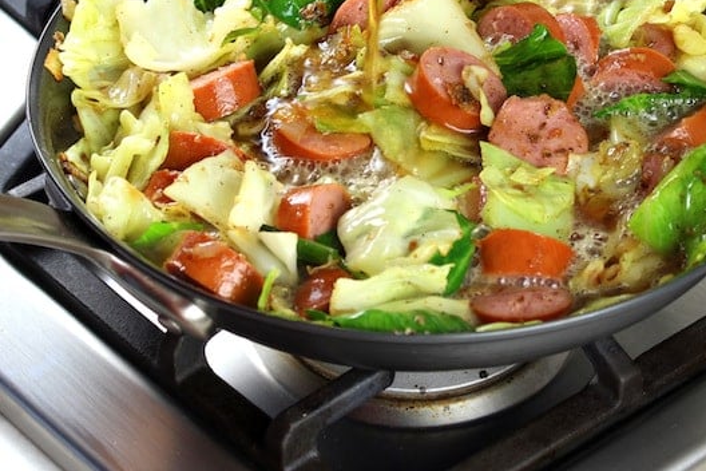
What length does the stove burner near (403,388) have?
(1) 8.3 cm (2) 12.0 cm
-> (2) 12.0 cm
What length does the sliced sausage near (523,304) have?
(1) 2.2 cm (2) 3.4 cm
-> (2) 3.4 cm
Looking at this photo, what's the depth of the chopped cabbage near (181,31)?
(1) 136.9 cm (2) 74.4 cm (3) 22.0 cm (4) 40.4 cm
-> (2) 74.4 cm
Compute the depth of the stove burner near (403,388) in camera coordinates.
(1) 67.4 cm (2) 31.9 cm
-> (1) 67.4 cm
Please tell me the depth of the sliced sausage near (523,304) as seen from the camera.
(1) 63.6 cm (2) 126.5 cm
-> (1) 63.6 cm
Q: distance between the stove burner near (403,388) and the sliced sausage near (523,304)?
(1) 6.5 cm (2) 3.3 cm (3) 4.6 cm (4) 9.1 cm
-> (1) 6.5 cm
